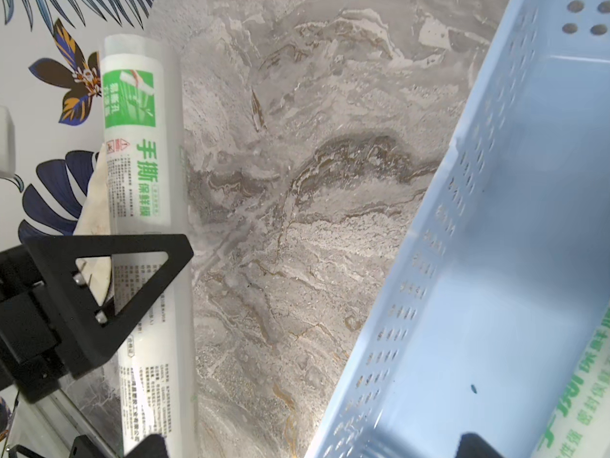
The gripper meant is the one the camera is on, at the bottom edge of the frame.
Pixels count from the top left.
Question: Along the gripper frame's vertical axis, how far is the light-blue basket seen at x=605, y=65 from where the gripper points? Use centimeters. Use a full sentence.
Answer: The gripper's vertical error to the light-blue basket seen at x=605, y=65, expressed in its own frame, is 10cm up.

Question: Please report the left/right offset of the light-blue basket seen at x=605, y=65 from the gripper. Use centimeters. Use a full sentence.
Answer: The horizontal offset in the image from the tool tip to the light-blue basket seen at x=605, y=65 is 19cm right.

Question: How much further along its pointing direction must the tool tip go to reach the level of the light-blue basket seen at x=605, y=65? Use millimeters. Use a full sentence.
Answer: The along-axis distance from the fingertips to the light-blue basket seen at x=605, y=65 works out to 185mm.

